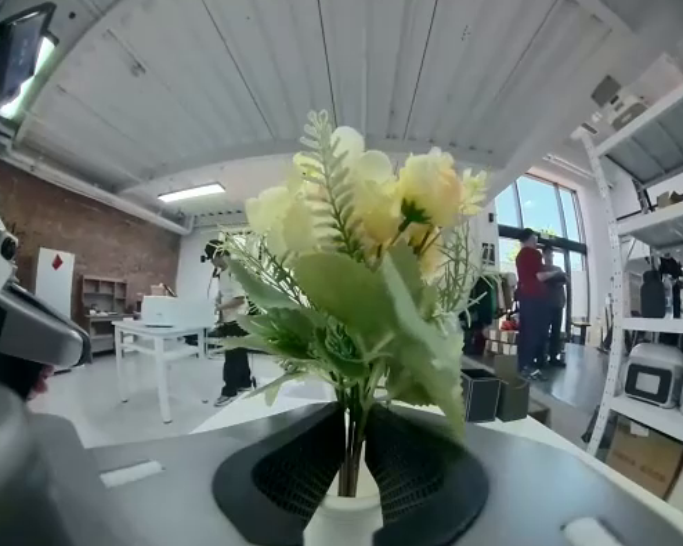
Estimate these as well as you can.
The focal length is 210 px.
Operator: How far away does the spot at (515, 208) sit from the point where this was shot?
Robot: The camera sees the spot at (515, 208) at a depth of 389 centimetres.
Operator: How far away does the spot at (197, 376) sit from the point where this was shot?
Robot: The camera sees the spot at (197, 376) at a depth of 227 centimetres.
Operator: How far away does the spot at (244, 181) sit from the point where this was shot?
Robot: The camera sees the spot at (244, 181) at a depth of 306 centimetres.
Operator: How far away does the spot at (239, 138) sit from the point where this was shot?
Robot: The camera sees the spot at (239, 138) at a depth of 213 centimetres.
